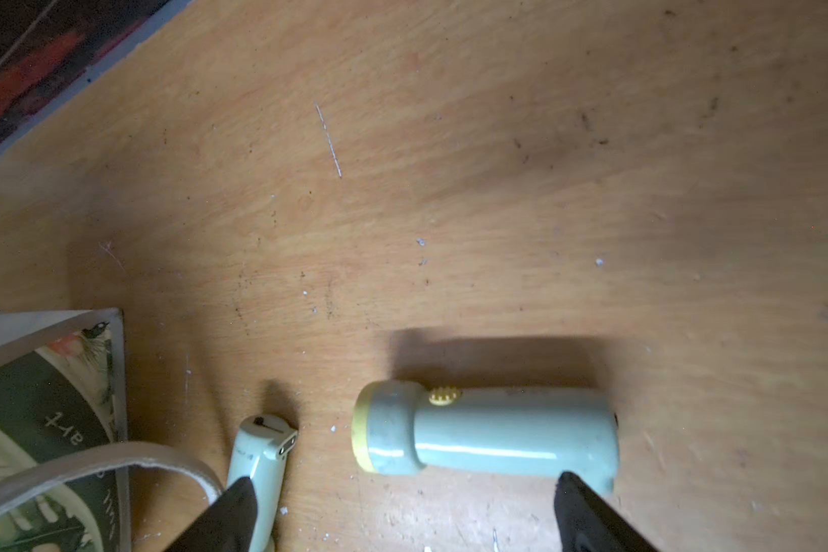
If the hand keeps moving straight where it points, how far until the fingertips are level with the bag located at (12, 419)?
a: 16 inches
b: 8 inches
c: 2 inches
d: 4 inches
d
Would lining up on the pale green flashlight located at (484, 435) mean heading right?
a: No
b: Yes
b
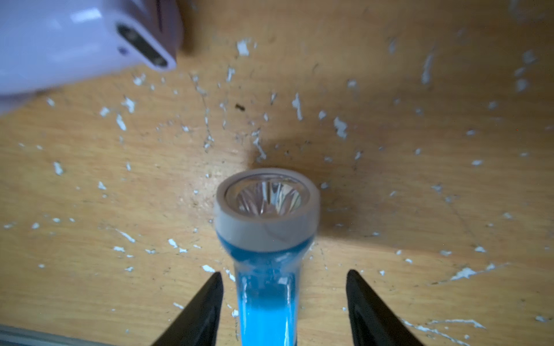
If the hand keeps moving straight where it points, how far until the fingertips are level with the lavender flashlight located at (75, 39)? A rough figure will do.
1 inch
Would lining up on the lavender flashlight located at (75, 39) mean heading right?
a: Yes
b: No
b
